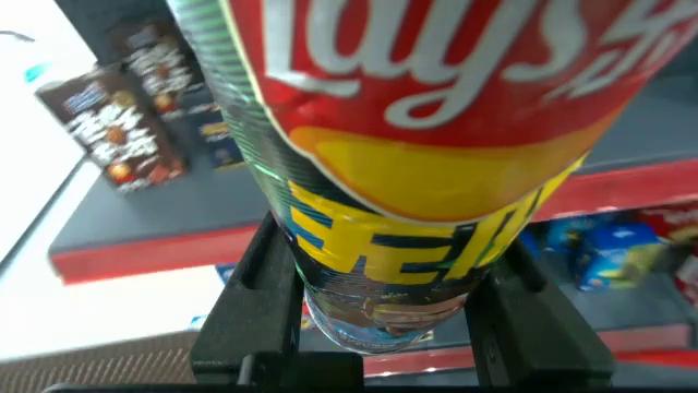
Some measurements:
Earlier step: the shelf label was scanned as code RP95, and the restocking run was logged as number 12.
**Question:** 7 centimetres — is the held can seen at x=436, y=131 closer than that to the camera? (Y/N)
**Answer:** Y

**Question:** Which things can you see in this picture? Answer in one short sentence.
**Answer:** I can see a Lay's container held in a black gripper, shelves with red edges, brown boxes and some colourful packages.

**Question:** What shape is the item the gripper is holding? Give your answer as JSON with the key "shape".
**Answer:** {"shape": "cylinder"}

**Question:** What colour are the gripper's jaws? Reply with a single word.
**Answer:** Black

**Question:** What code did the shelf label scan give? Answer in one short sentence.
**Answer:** The shelf label was scanned as code RP95.

